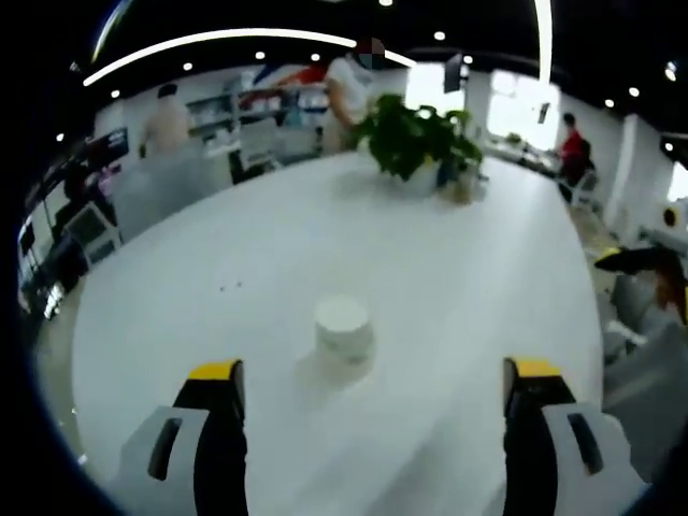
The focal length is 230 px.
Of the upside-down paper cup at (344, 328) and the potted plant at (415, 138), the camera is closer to the upside-down paper cup.
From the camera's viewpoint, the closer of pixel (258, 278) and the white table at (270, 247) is pixel (258, 278).
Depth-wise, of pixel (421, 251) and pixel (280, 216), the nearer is pixel (421, 251).
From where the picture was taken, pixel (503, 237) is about 0.483 metres away.
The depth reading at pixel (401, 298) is 0.328 metres.
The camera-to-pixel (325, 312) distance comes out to 0.202 metres.
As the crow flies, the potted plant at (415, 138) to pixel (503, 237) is 0.324 metres.
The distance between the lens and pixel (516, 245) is 0.454 metres.
